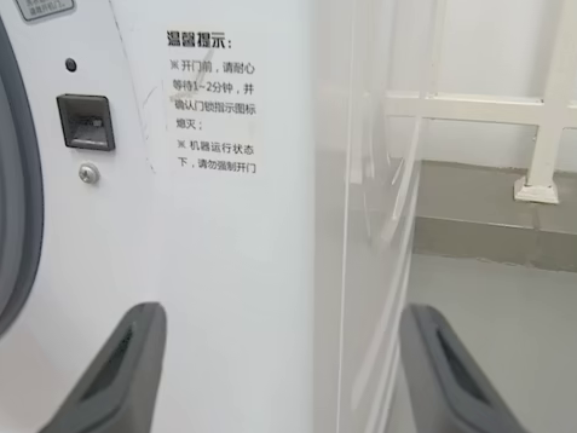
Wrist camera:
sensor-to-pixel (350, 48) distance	9 in
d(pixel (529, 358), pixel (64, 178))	30 in
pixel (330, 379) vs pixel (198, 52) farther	pixel (330, 379)
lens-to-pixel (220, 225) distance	9 in
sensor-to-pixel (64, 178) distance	10 in
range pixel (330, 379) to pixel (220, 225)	4 in
